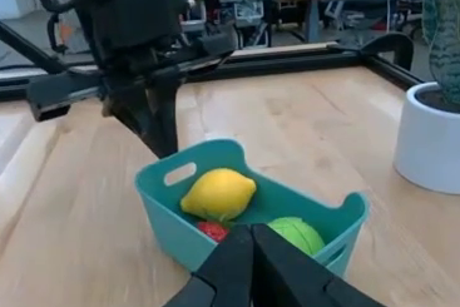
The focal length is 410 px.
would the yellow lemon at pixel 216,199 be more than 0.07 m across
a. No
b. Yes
a
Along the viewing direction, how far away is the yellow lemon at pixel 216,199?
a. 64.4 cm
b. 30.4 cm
b
